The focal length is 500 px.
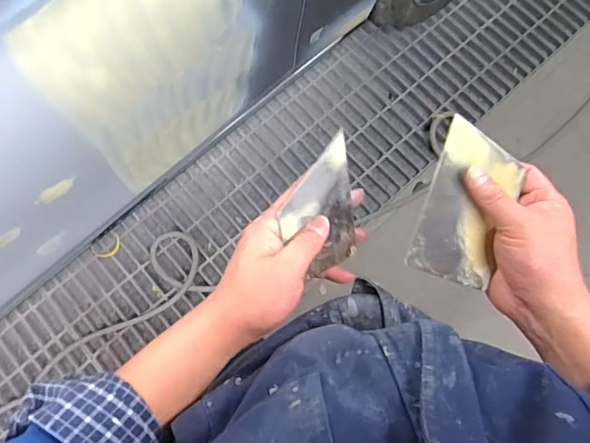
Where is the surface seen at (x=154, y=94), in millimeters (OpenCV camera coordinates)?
(-233, -209, 821)

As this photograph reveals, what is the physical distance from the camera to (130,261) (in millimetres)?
1406

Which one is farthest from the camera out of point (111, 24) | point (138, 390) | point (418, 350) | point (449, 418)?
point (111, 24)

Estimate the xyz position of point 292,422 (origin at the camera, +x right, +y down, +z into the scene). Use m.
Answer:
(-0.001, 0.099, 0.245)

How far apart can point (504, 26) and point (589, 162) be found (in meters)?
0.470

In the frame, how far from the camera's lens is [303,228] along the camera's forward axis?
0.371m

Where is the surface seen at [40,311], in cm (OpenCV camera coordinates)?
(-69.5, 24.7, 135.8)

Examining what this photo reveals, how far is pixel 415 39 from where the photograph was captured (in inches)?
59.25

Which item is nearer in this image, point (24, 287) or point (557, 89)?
point (24, 287)

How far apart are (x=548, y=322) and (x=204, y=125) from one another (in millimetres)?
825

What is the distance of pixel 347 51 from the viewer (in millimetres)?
1503

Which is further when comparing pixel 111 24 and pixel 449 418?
pixel 111 24

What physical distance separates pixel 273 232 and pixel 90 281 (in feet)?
3.868

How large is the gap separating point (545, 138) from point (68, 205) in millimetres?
1226

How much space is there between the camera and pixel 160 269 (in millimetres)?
1391

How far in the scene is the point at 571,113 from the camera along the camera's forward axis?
1.369 m

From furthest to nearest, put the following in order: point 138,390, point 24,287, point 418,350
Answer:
point 24,287, point 138,390, point 418,350

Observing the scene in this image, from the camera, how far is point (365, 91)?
4.879ft

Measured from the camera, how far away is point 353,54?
1.500m

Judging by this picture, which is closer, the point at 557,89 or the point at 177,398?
the point at 177,398

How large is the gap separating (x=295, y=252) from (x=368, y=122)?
3.872ft

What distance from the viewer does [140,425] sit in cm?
31.6

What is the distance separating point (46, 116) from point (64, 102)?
3.2 centimetres
